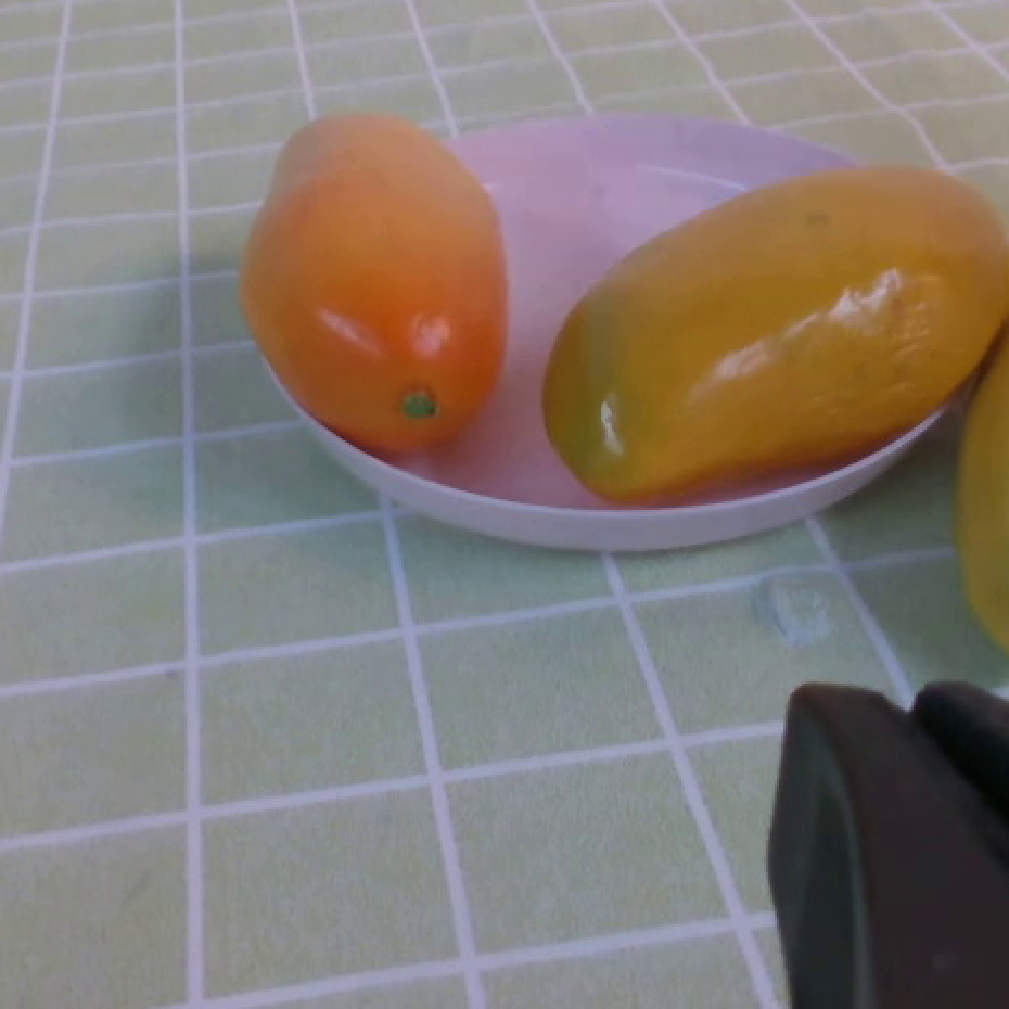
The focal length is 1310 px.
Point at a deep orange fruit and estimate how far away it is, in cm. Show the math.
Position in the image: (372, 272)
Endpoints: (239, 283), (506, 283)
Apparent span = 506 - 239 = 267 px
True span: about 6.3 cm
Depth = focal length * true span / apparent span = 1310 * 6.3 / 267 = 30.9 cm
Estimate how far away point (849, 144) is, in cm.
42.3
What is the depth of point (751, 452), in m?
0.272
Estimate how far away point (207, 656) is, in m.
0.287
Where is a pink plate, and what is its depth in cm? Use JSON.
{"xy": [582, 185], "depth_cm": 40.5}
